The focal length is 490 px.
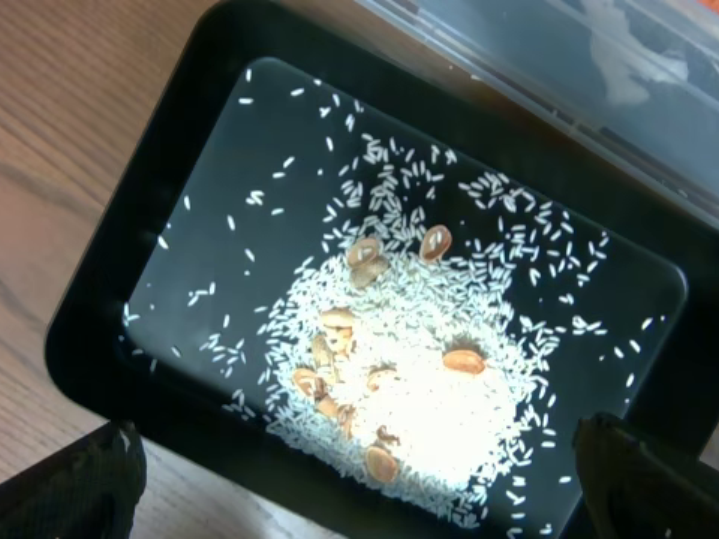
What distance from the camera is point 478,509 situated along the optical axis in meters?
0.244

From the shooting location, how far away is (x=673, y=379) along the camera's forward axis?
0.233m

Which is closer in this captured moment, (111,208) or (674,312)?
(111,208)

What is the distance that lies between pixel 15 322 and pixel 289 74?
0.607 feet

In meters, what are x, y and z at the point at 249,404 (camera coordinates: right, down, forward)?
(-0.055, 0.067, 0.241)

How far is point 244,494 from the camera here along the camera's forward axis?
0.246m

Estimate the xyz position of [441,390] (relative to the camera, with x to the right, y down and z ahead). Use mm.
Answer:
(40, 59, 239)

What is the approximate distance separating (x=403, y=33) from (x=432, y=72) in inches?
0.92

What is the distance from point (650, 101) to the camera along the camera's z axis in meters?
0.204

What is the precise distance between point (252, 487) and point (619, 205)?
0.209 meters

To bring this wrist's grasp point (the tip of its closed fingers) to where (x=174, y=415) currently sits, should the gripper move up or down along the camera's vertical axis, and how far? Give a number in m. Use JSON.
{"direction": "down", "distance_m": 0.035}

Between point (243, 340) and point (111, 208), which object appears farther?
point (243, 340)

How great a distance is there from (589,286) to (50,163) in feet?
0.900

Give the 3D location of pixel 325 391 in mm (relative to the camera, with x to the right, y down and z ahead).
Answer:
(-17, 60, 239)

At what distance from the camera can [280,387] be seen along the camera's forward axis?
0.787 ft

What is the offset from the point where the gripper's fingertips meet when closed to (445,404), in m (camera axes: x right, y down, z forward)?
(0.044, 0.033, 0.144)

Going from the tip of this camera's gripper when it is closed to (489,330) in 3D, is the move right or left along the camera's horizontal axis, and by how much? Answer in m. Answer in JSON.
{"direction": "right", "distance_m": 0.065}

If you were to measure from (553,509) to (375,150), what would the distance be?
0.201m

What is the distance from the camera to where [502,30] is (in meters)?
0.217

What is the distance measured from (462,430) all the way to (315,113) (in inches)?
6.76

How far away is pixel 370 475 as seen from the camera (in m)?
0.240

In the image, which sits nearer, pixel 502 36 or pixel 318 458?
pixel 502 36

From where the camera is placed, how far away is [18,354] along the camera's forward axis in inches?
9.53

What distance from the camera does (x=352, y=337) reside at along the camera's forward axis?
0.780 ft

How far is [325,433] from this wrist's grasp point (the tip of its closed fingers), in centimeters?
15.3
